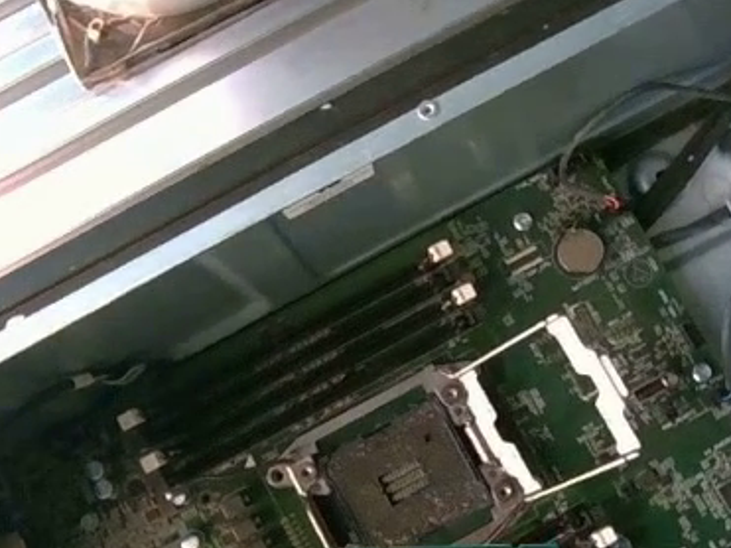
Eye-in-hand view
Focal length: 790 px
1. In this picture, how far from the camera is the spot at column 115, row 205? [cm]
38.3 cm
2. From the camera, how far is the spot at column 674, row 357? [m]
0.329 m
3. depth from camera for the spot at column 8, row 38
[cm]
40.4 cm
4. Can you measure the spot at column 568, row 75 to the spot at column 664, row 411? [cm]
15.1 cm
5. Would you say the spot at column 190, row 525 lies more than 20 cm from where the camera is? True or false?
true
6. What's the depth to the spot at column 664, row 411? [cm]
32.3 cm
